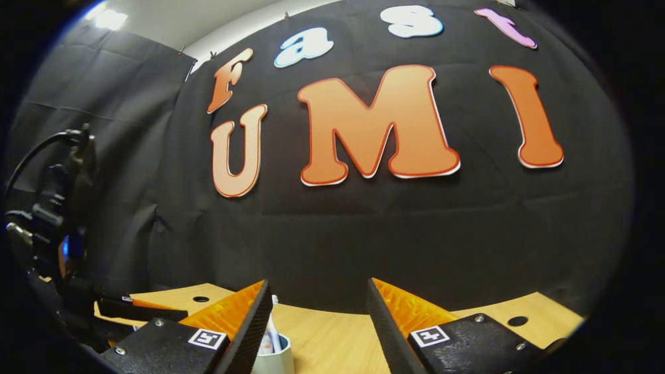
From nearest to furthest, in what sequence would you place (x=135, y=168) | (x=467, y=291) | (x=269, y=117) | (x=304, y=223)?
1. (x=467, y=291)
2. (x=304, y=223)
3. (x=269, y=117)
4. (x=135, y=168)

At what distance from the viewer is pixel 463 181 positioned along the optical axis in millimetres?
360

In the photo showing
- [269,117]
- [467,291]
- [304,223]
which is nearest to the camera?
[467,291]

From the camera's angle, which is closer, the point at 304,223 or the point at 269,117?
the point at 304,223

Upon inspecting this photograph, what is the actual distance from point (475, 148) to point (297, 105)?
0.452 m

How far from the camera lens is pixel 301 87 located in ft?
1.782

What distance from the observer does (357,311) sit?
449 millimetres

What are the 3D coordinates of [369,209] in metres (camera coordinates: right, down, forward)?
(0.079, 0.052, 0.442)

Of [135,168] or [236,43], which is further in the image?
[236,43]

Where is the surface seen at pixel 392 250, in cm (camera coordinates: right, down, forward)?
(12.6, 14.7, 41.2)

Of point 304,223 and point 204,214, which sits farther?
point 204,214

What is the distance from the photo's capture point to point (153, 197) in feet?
2.488

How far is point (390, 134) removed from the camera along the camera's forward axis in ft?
1.402

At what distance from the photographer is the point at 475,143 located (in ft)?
1.149

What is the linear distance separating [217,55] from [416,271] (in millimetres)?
1435

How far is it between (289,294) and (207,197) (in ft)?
1.647

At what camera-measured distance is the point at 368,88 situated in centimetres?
45.3

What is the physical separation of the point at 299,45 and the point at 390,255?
2.546 feet

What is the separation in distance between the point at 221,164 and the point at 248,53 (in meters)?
0.583

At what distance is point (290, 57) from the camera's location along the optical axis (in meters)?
0.589

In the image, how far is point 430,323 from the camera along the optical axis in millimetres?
77

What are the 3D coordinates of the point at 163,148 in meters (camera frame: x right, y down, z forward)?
(-0.847, -0.231, 0.812)

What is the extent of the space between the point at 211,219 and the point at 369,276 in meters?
0.589
